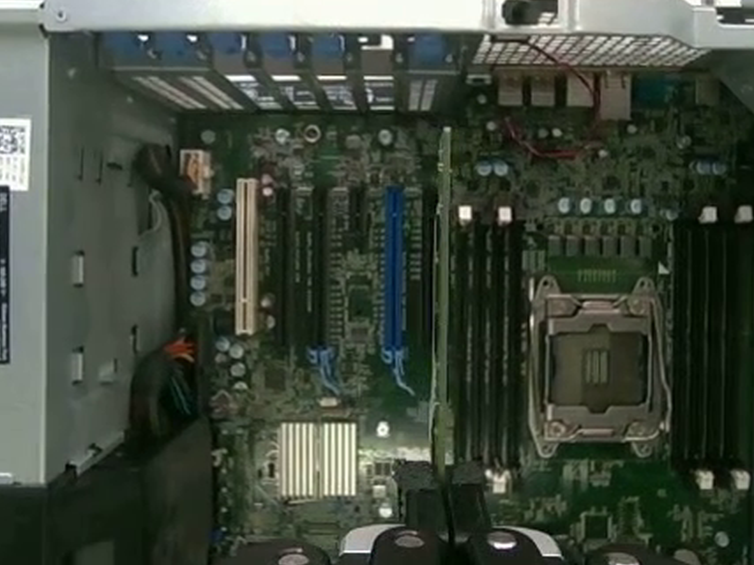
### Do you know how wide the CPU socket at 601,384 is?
7.6 centimeters

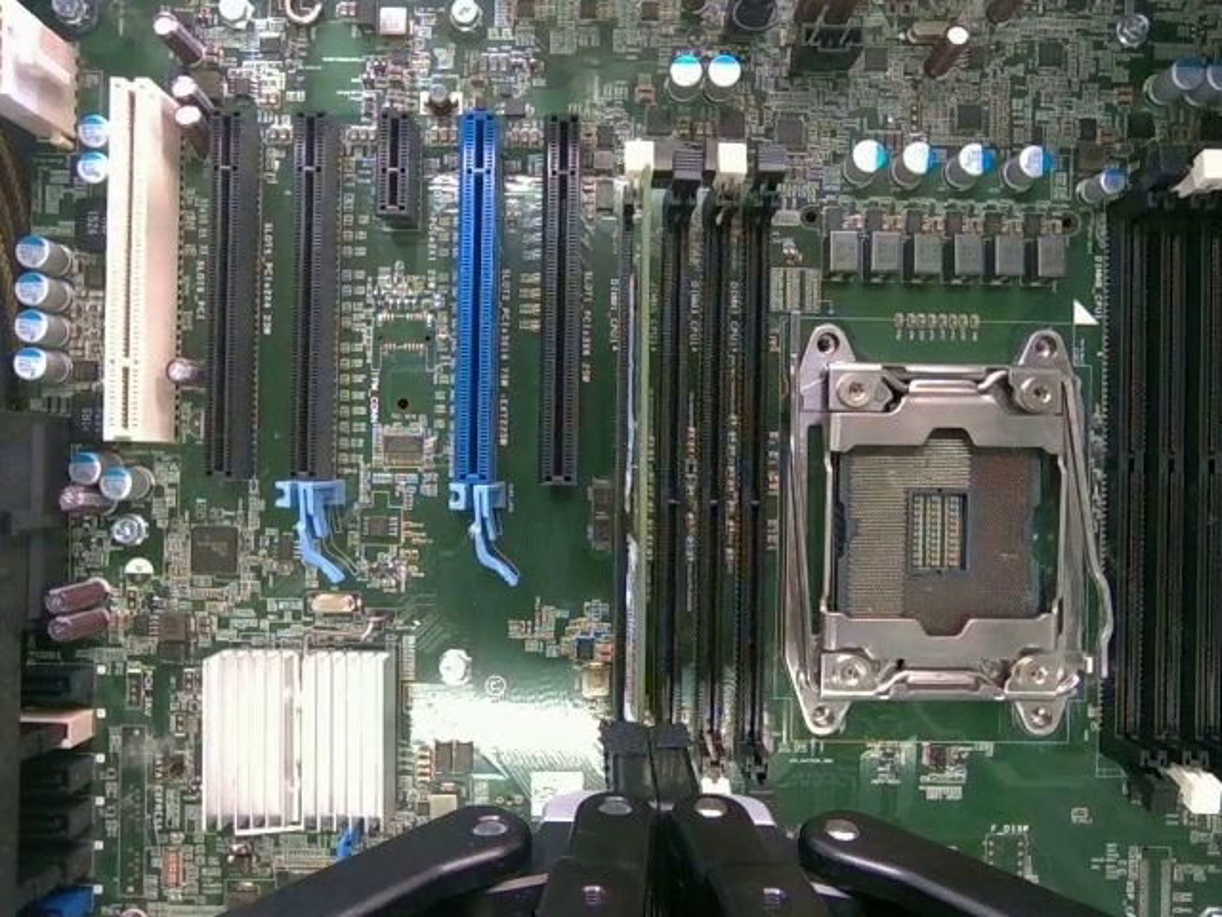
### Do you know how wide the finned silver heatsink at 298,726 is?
4.5 centimeters

